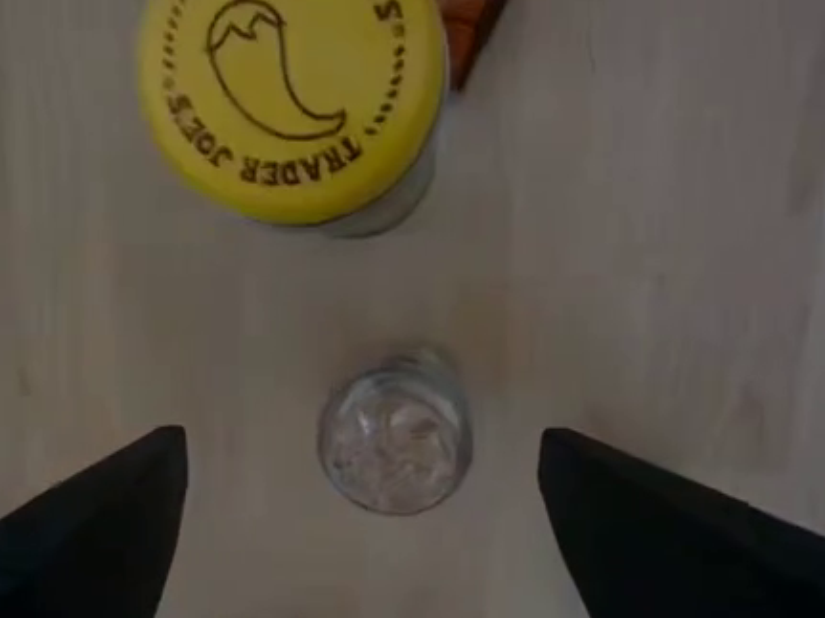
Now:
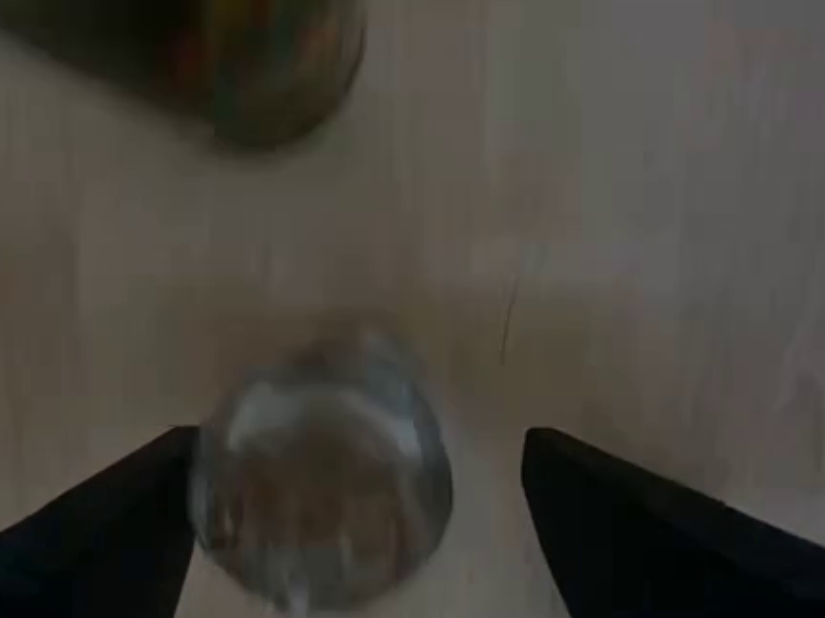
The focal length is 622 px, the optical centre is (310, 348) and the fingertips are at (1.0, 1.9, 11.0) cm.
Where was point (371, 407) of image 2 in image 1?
[432, 394]
